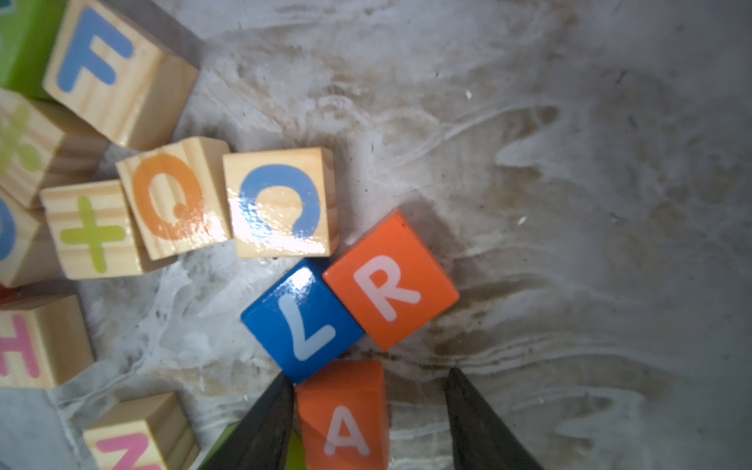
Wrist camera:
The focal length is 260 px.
Operator: How close are the fingertips to the blue block @ [301, 324], distance-wise in cm?
Robot: About 3.5 cm.
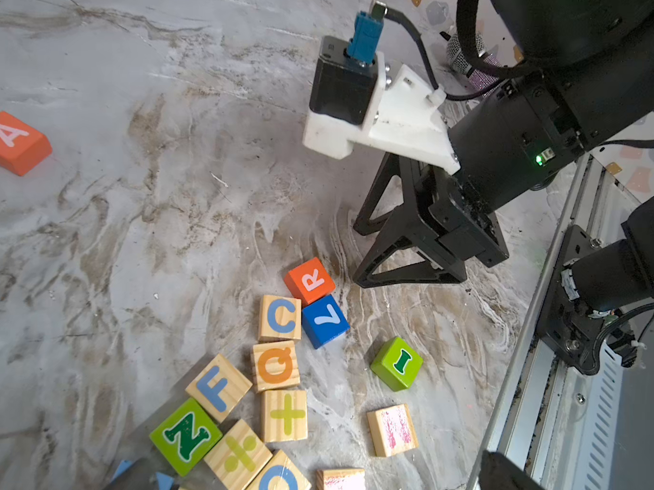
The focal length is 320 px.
Operator: How close are the fingertips to the blue block @ [325, 324], distance-wise in cm?
Robot: About 15.3 cm.
